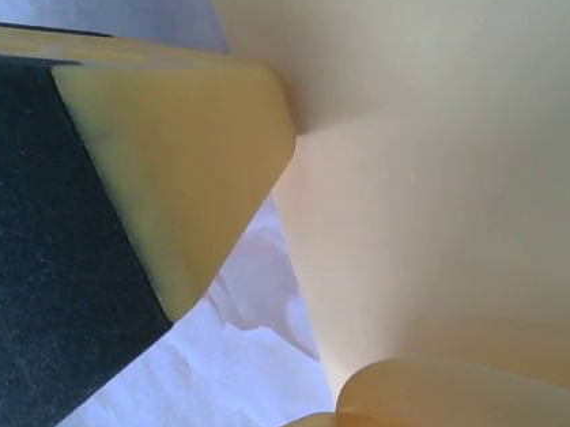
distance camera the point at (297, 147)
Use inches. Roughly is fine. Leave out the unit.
4
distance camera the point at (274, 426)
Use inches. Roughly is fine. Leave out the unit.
5
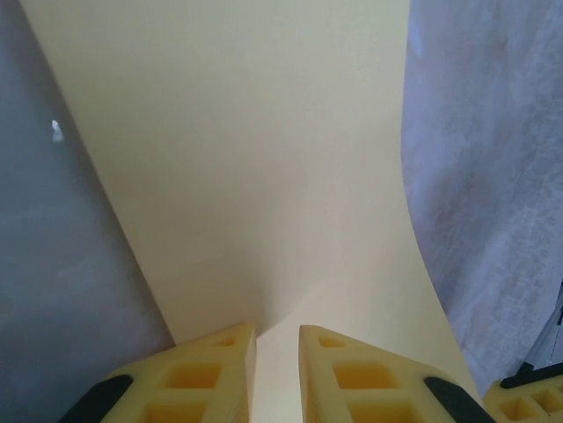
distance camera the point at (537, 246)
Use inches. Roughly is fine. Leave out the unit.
13
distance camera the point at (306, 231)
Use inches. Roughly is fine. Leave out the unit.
4
